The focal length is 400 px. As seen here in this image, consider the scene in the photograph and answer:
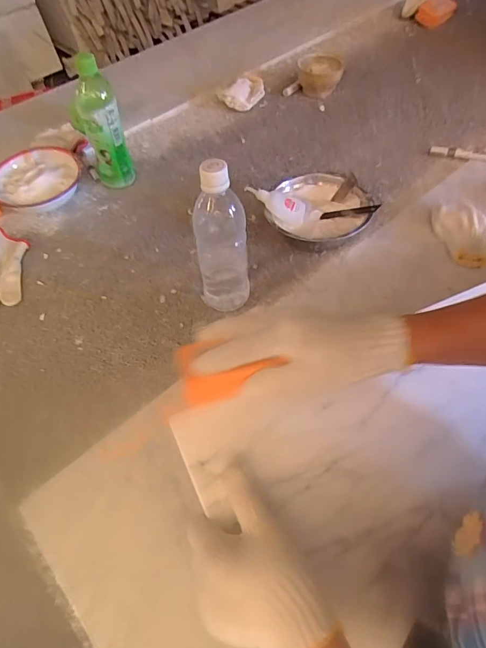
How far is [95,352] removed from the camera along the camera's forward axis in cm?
54.1

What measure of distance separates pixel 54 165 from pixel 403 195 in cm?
62.8

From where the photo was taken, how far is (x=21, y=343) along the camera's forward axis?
55.3 centimetres

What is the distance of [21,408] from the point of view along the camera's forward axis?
486 mm

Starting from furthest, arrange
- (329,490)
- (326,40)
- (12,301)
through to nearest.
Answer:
(326,40) → (12,301) → (329,490)

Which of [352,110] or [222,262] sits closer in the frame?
[222,262]

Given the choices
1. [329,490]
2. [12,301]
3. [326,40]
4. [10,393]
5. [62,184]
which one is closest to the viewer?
[329,490]

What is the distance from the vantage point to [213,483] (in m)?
0.332

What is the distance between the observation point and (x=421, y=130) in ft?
2.785

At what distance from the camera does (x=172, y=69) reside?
1015 mm

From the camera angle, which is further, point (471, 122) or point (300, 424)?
point (471, 122)

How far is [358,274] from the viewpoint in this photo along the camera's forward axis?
0.609 metres

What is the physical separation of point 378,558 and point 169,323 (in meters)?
0.382

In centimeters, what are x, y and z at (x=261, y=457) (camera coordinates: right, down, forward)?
(1.6, 12.0, 35.3)

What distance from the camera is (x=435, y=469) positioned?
404 mm

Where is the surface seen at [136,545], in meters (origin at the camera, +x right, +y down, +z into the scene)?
(-0.109, 0.227, 0.386)

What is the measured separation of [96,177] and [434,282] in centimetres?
61.4

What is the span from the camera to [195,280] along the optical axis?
0.620 metres

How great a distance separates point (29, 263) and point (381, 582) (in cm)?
65.0

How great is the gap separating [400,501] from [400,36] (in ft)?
3.798

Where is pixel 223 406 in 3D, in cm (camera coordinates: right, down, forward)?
(-1.7, 7.4, 35.1)

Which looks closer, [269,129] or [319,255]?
[319,255]

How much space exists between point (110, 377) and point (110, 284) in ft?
0.550
